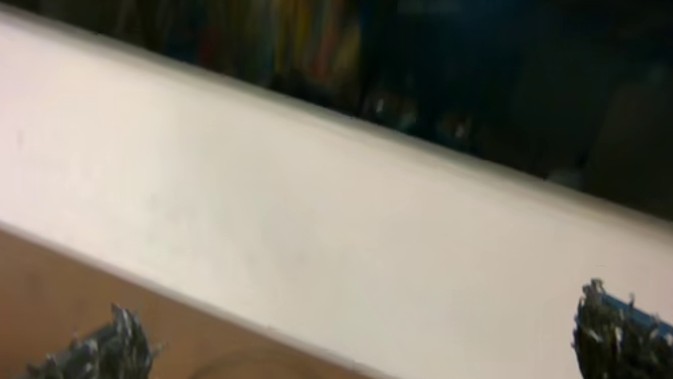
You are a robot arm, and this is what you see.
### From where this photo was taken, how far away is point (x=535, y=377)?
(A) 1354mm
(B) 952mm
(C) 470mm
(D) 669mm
(D) 669mm

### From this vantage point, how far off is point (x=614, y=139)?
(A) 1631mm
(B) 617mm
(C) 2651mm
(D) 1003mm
(B) 617mm

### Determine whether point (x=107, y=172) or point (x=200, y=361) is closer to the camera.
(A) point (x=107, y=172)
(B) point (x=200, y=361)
(B) point (x=200, y=361)

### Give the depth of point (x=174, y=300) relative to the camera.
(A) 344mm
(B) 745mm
(B) 745mm

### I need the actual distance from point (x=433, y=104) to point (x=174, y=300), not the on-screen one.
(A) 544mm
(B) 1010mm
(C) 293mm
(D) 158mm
(A) 544mm

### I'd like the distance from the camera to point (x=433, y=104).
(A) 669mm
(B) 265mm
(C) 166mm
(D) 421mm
(A) 669mm

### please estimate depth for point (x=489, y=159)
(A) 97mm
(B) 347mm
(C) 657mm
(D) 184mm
(C) 657mm

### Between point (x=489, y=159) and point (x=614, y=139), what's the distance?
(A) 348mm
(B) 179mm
(B) 179mm

